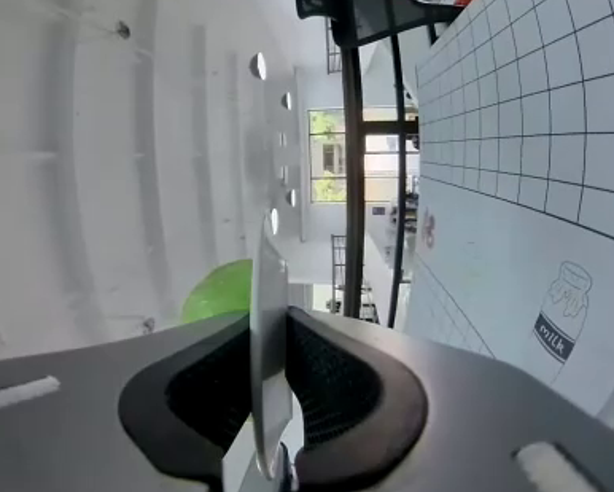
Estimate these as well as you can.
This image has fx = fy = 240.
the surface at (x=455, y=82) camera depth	48.2 centimetres
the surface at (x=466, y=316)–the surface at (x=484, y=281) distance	12.0 centimetres
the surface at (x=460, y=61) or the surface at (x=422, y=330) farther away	the surface at (x=422, y=330)
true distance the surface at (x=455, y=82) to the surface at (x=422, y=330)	81.1 centimetres
